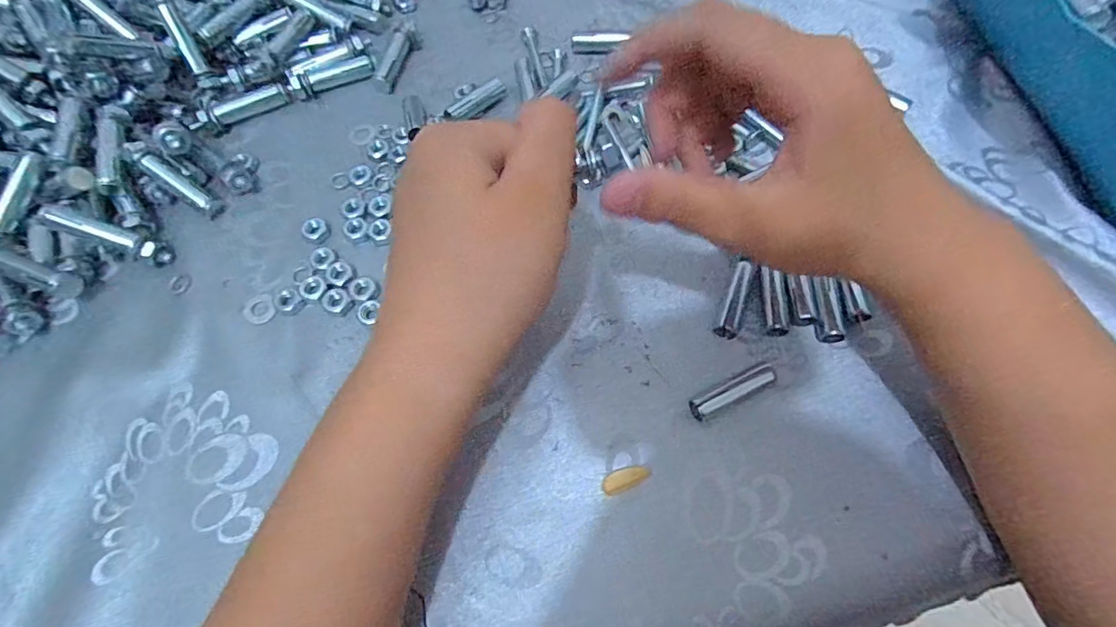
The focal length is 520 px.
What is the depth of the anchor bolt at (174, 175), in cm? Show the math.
Opposite edges: (126, 146), (220, 213)
True size ≈ 6.2 cm
Apparent size = √((220 − 126)² + (213 − 146)²) = 115 px
Depth = focal length × true size ÷ apparent size = 520 × 6.2 ÷ 115 = 28.0 cm
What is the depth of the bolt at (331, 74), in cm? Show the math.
Opposite edges: (288, 89), (374, 66)
True size ≈ 5.5 cm
Apparent size = √((374 − 288)² + (89 − 66)²) = 89 px
Depth = focal length × true size ÷ apparent size = 520 × 5.5 ÷ 89 = 32.1 cm
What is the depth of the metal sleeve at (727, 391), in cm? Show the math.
Opposite edges: (691, 414), (774, 368)
True size ≈ 4.3 cm
Apparent size = √((774 − 691)² + (414 − 368)²) = 95 px
Depth = focal length × true size ÷ apparent size = 520 × 4.3 ÷ 95 = 23.5 cm
